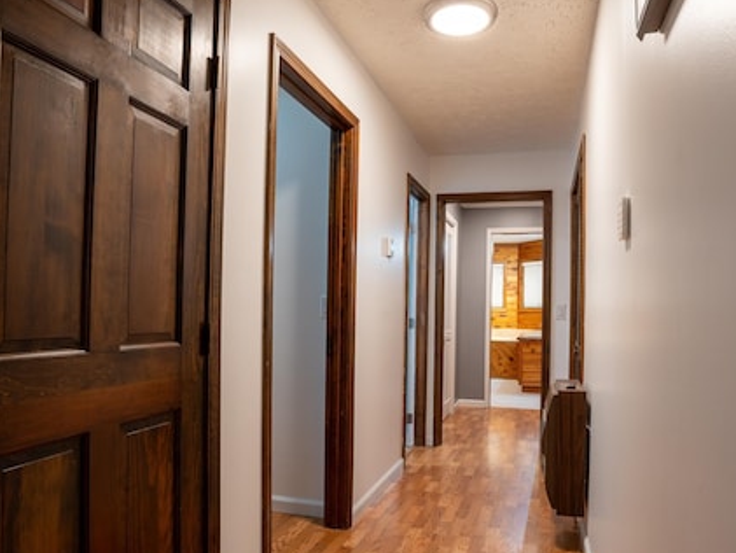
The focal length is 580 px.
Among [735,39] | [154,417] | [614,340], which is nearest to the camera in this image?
[735,39]

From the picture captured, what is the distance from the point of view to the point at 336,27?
2784mm

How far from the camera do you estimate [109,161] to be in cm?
138

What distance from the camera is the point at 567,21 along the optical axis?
2.64 meters

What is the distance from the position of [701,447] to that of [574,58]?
2.64 metres

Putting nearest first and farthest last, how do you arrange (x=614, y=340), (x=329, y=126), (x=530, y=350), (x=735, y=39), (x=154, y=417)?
(x=735, y=39) → (x=154, y=417) → (x=614, y=340) → (x=329, y=126) → (x=530, y=350)

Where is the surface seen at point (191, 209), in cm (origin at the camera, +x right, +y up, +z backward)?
(-49, 19, -167)

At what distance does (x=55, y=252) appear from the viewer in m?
1.25

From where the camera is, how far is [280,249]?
333 centimetres

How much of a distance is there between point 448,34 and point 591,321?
4.84 feet

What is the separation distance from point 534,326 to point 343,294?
6.73m

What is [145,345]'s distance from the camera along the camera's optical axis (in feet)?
4.96

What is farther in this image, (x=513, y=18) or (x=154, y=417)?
(x=513, y=18)

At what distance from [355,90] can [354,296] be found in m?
1.07

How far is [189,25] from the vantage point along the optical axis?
5.50 ft

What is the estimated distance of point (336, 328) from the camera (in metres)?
2.93

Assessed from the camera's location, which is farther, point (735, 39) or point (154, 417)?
point (154, 417)

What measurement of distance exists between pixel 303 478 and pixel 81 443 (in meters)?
1.99

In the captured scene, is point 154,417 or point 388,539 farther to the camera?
point 388,539

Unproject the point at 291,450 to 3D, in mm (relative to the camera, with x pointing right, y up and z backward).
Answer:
(-421, -961, -3181)

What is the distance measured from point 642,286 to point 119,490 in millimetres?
1348

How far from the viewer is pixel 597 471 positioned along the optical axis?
231 cm

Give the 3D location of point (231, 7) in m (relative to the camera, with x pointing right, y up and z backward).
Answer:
(-0.43, 0.84, -1.90)
